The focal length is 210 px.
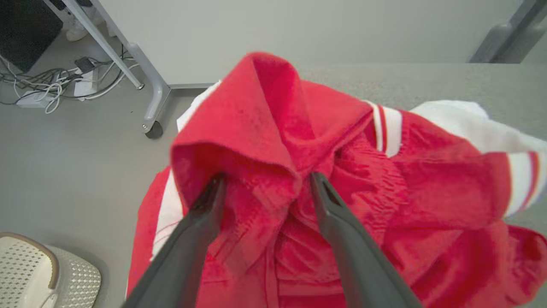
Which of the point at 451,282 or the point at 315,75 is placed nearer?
the point at 451,282

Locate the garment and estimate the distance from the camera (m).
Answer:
(427, 205), 0.105 m

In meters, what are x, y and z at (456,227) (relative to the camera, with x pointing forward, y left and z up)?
(0.102, -0.091, -0.033)

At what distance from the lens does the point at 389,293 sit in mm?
53

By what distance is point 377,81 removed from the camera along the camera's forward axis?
0.772 ft

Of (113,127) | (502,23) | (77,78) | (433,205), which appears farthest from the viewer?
(77,78)

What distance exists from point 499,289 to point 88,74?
1605 millimetres

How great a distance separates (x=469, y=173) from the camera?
0.095 meters

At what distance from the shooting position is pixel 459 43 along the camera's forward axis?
1.670ft

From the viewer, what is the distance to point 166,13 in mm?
536

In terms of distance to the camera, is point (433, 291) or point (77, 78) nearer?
point (433, 291)

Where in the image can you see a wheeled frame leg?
(152, 103)

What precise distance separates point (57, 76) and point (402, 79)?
1675mm

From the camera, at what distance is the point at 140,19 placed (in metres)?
0.558

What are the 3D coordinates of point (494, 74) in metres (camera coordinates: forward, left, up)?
(0.225, -0.249, 0.100)

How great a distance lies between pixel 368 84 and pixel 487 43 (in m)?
0.542

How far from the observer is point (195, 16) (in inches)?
21.19

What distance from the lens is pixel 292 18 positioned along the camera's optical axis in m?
0.514

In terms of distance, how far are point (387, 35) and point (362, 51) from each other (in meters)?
0.068
